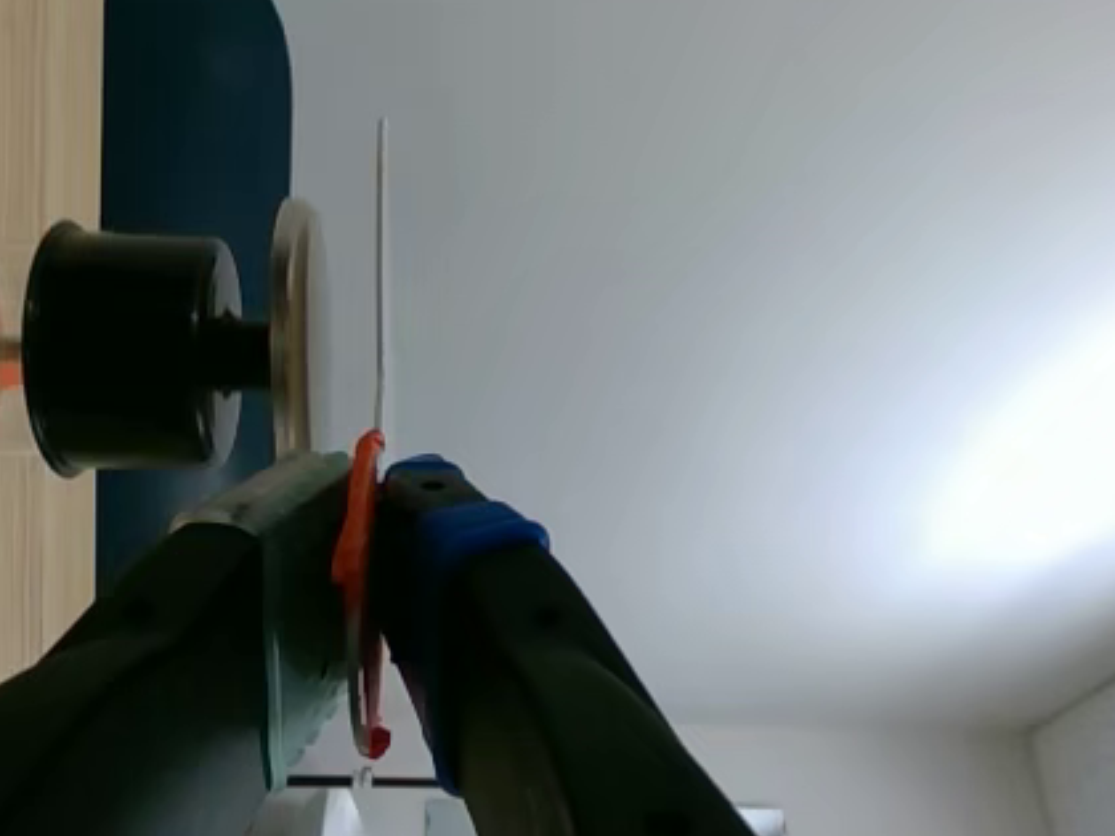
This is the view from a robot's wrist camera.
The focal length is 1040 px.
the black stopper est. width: 0.036 m
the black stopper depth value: 0.148 m
